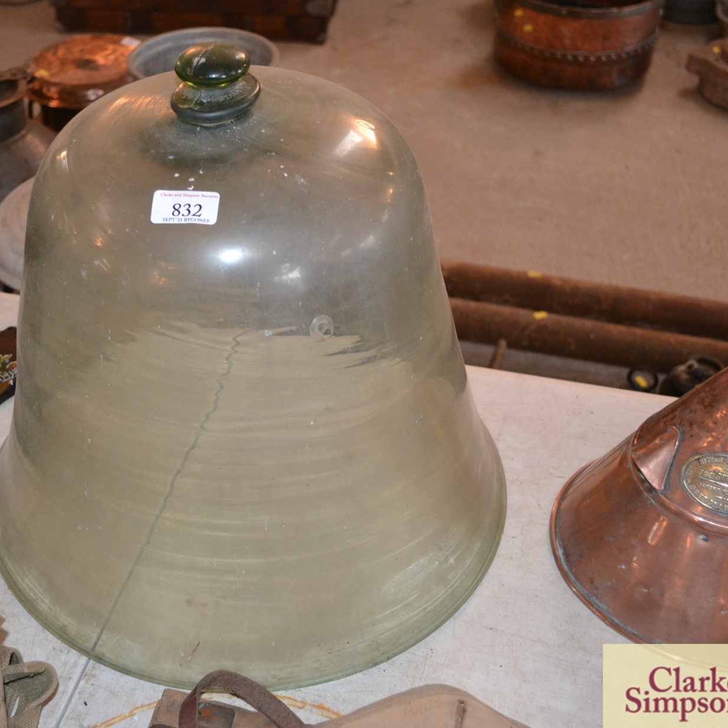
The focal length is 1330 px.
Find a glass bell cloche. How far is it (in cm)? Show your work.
Position in the image: (240, 389)
Endpoints: (210, 48), (262, 681)
Apparent size = sqrt((262 - 210)^2 + (681 - 48)^2) = 635 px
True size: about 48.2 cm
Depth = focal length * true size / apparent size = 1330 * 48.2 / 635 = 101.0 cm
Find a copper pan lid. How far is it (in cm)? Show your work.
Position in the image: (79, 70)
Endpoints: (28, 89), (138, 41)
Apparent size = sqrt((138 - 28)^2 + (89 - 41)^2) = 120 px
True size: about 18.7 cm
Depth = focal length * true size / apparent size = 1330 * 18.7 / 120 = 207.3 cm
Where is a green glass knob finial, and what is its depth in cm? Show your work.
Position in the image: (213, 84)
Endpoints: (178, 117), (246, 53)
Apparent size = sqrt((246 - 178)^2 + (117 - 53)^2) = 93 px
True size: about 6.9 cm
Depth = focal length * true size / apparent size = 1330 * 6.9 / 93 = 98.7 cm
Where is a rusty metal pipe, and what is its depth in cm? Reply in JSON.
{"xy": [601, 303], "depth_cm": 168.5}
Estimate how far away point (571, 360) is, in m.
1.716
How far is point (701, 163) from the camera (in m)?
2.285
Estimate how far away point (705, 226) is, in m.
2.103
